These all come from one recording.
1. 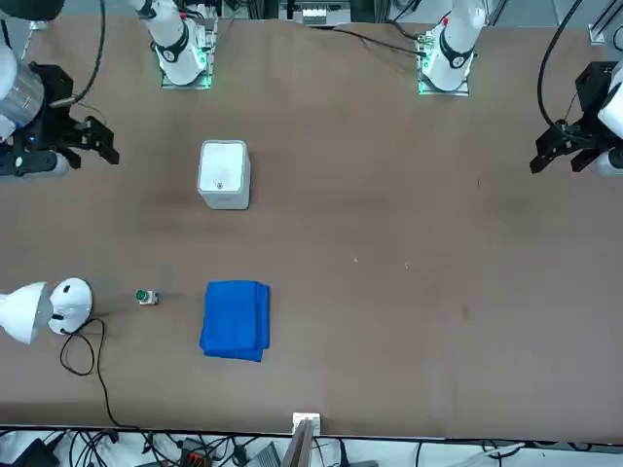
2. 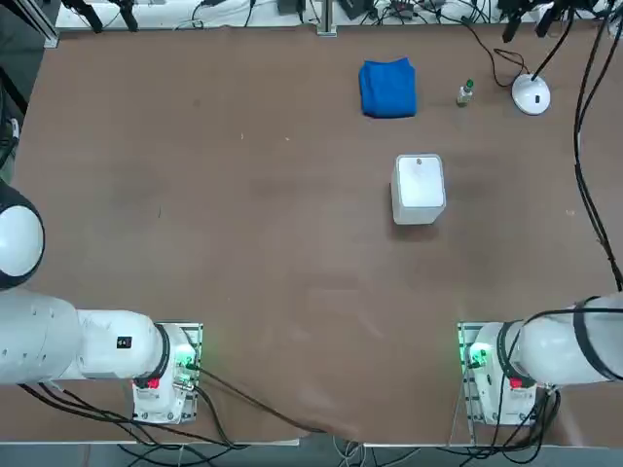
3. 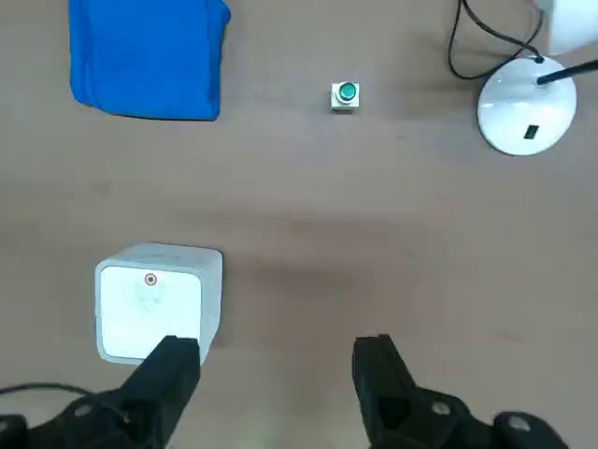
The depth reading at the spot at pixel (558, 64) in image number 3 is 50.8 centimetres.
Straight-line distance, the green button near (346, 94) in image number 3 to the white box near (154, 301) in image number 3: 36.8 centimetres.
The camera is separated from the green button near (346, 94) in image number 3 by 45.7 centimetres.
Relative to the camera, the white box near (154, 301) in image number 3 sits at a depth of 47.9 centimetres.
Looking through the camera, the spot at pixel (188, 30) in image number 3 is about 48.8 centimetres away.
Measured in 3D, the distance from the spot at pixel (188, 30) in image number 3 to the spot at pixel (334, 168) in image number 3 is 27.9 centimetres.
